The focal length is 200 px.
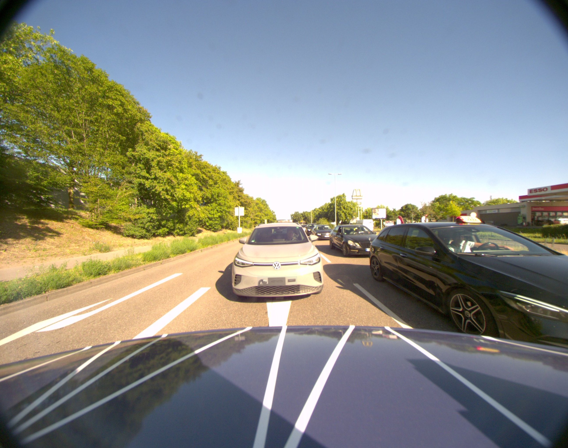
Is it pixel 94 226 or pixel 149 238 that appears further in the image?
pixel 149 238

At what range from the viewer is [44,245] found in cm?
945

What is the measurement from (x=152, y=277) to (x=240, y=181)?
40216mm

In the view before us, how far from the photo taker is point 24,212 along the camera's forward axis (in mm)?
11557

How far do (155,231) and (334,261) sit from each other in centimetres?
1544

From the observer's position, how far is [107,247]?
1102 cm

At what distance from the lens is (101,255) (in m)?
10.4

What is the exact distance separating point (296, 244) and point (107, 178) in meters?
19.4

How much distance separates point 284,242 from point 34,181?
1543 cm

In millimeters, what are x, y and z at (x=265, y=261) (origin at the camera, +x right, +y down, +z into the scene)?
(-379, 692, 3887)

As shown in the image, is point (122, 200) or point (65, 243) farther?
point (122, 200)

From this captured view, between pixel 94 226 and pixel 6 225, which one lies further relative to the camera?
pixel 94 226

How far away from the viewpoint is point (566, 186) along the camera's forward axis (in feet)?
81.0

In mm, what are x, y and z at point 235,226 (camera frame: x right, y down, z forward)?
(-9921, -23, 40145)

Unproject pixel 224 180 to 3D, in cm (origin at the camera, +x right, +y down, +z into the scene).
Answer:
(-998, -747, 3272)

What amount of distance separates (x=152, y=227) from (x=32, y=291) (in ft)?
38.8

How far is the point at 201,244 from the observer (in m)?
14.0

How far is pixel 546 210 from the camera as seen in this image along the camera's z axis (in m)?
34.6

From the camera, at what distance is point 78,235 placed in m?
11.6

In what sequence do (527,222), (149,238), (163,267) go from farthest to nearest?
(527,222) → (149,238) → (163,267)

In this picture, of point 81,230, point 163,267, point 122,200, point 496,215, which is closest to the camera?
point 163,267

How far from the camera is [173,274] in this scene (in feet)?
24.0

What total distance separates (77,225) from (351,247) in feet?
54.2
